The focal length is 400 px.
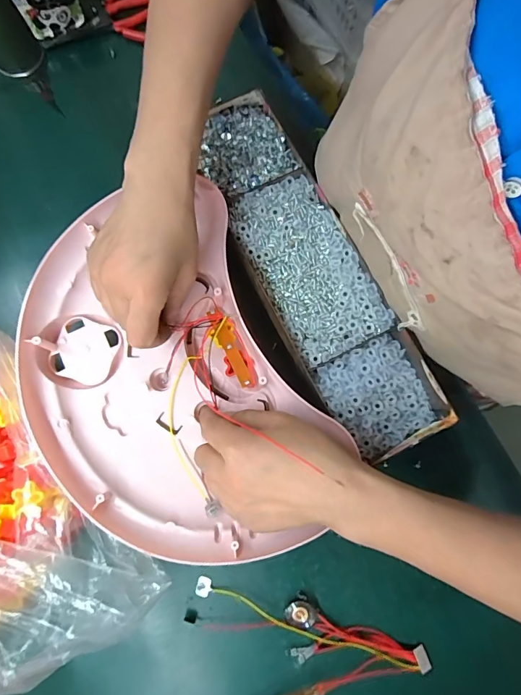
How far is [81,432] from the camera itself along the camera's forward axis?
0.347 metres

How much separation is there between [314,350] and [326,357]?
13mm

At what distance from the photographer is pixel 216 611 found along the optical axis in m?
0.365

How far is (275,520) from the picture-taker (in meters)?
0.293

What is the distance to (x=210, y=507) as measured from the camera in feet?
1.117

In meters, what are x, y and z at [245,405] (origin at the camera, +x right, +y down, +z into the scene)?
(-0.013, 0.051, 0.361)

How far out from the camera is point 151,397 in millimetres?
364

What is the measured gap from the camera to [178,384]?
36.4 centimetres

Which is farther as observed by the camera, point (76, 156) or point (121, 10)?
point (76, 156)

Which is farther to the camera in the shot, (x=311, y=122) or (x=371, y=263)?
(x=311, y=122)

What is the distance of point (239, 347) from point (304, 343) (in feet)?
0.202

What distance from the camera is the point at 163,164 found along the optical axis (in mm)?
291

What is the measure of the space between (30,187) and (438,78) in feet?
1.816

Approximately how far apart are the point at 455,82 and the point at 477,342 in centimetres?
14.4

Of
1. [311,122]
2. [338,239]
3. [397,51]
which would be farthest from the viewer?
[311,122]

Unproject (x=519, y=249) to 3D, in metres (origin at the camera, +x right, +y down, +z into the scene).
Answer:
(0.123, -0.047, 0.191)

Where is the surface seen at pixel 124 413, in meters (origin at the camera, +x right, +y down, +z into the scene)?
(-0.123, 0.059, 0.363)

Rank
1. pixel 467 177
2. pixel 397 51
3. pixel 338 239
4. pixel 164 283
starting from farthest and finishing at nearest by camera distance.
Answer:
pixel 338 239, pixel 164 283, pixel 397 51, pixel 467 177

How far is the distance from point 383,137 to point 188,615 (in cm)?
40.7

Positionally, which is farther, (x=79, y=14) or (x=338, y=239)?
(x=79, y=14)

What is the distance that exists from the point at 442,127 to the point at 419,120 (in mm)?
15

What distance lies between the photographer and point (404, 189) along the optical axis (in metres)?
0.229

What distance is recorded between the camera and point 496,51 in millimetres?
175
